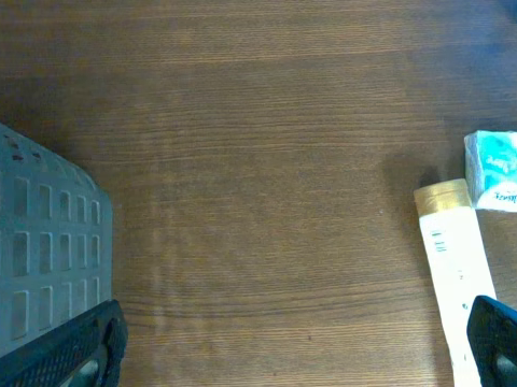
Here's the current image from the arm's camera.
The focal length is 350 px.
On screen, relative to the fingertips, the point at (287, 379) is lower.
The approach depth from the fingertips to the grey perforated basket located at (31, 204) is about 4.9 inches.
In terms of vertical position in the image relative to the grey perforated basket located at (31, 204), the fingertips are further down.
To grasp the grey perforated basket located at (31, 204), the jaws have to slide left.
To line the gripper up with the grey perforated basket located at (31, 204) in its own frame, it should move 6.7 inches to the left and 1.2 inches down.
